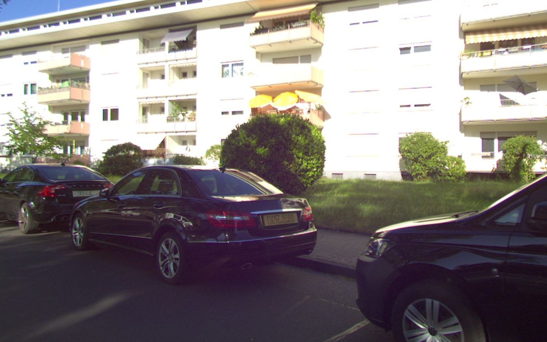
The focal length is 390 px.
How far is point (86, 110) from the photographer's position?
3537cm

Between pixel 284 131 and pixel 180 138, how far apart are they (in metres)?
22.1

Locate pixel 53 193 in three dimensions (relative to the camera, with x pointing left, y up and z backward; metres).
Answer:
(4.40, -0.42, -8.21)

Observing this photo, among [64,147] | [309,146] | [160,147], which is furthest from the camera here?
[160,147]

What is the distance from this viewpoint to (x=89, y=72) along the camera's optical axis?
35101mm

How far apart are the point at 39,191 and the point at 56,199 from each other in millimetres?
342

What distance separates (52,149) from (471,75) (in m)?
30.3

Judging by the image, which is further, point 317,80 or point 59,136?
point 59,136

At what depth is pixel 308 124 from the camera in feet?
42.5

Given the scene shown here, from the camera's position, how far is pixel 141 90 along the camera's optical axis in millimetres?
32092

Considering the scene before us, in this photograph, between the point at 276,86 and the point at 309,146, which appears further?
the point at 276,86

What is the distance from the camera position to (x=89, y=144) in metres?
34.8

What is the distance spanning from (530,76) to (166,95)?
25165 millimetres

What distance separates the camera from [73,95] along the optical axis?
33.5 m

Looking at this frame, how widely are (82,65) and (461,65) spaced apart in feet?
98.1

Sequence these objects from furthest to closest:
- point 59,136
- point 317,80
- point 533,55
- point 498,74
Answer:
point 59,136 → point 317,80 → point 498,74 → point 533,55

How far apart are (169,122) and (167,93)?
2.17 m

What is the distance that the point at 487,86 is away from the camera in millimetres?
22149

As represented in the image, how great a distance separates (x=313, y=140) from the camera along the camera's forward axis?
12.5 metres

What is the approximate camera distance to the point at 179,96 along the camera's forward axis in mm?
30766

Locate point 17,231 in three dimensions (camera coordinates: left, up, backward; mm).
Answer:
(5244, -1199, -8471)

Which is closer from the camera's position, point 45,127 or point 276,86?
point 276,86

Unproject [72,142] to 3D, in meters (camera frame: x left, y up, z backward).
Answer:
(17.96, 2.56, -36.18)
